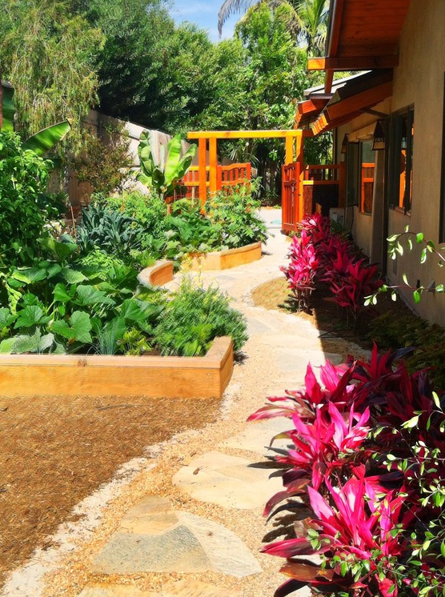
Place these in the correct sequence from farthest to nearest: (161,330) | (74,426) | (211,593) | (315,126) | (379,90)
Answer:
(315,126), (379,90), (161,330), (74,426), (211,593)

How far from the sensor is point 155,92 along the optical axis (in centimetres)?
2597

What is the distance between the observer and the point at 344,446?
3571 millimetres

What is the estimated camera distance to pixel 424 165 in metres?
7.12

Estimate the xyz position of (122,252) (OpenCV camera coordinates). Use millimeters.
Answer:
(-1494, -690, 10434)

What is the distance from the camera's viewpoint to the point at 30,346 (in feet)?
18.7

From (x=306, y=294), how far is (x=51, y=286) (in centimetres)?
378

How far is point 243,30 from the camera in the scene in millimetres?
28887

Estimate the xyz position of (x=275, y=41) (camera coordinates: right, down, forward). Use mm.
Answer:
(2079, -10026, 26880)

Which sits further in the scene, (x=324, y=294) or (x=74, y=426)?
(x=324, y=294)

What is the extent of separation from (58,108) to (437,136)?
36.3 ft

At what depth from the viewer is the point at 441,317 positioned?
6269 millimetres

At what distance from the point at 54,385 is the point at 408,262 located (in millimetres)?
4596

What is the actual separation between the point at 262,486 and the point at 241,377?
2204 millimetres

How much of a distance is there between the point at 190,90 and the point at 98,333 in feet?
84.9

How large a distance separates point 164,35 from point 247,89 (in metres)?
4.01

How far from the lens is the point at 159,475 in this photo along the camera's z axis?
4.29 metres

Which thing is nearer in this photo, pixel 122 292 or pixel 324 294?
pixel 122 292

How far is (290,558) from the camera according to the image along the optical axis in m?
2.99

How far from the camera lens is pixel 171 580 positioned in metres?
3.25

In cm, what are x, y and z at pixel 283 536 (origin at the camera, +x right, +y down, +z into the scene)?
(31, 119, 360)

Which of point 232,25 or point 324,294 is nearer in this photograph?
point 324,294

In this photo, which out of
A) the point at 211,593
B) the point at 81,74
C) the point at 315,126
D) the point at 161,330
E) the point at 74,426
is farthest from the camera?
the point at 81,74
